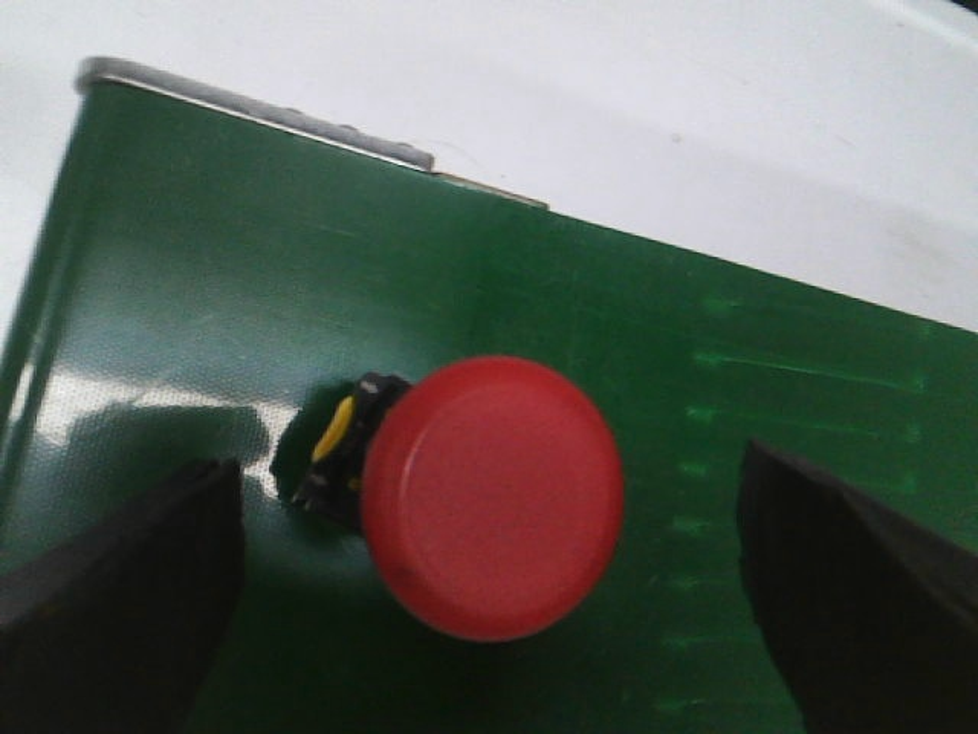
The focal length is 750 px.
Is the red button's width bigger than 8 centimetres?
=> no
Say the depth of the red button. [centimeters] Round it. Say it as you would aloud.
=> eleven centimetres
